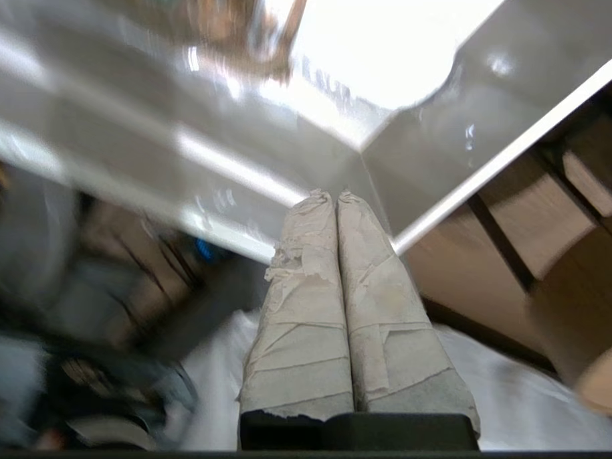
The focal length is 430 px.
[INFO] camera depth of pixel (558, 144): 108 centimetres
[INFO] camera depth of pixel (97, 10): 28 centimetres
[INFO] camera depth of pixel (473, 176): 36 centimetres
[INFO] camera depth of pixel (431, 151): 41 centimetres
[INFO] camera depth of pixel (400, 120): 45 centimetres
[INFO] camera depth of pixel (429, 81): 39 centimetres
